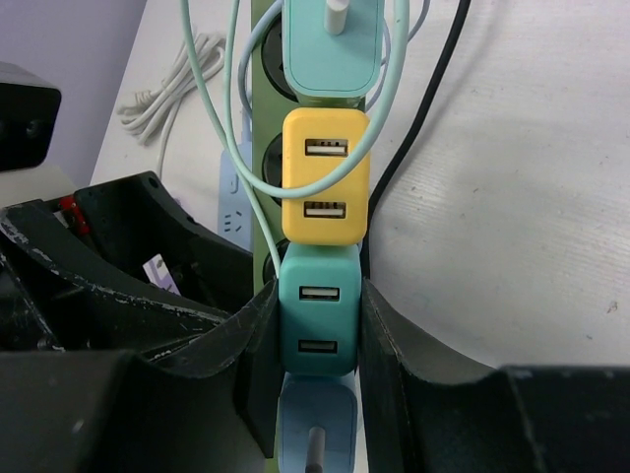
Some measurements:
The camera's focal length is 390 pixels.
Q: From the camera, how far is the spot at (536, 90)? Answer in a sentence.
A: In camera coordinates, the spot at (536, 90) has a depth of 24.4 cm.
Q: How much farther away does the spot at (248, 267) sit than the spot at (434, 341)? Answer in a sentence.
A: The additional distance from the camera to the spot at (248, 267), beyond the spot at (434, 341), is 14.0 cm.
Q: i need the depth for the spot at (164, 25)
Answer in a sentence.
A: The photo places the spot at (164, 25) at a depth of 51.5 cm.
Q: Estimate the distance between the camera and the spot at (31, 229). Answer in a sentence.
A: Along the camera's viewing axis, the spot at (31, 229) is 14.2 cm out.
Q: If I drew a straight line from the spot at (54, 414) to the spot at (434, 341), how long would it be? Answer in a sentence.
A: The distance from the spot at (54, 414) to the spot at (434, 341) is 7.5 cm.
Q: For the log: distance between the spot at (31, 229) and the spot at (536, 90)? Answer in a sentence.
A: Measured point to point, the spot at (31, 229) and the spot at (536, 90) are 28.1 cm apart.
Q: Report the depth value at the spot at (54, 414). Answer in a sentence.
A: Along the camera's viewing axis, the spot at (54, 414) is 3.2 cm out.
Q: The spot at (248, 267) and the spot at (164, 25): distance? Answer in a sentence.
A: From the spot at (248, 267) to the spot at (164, 25) it is 45.3 cm.
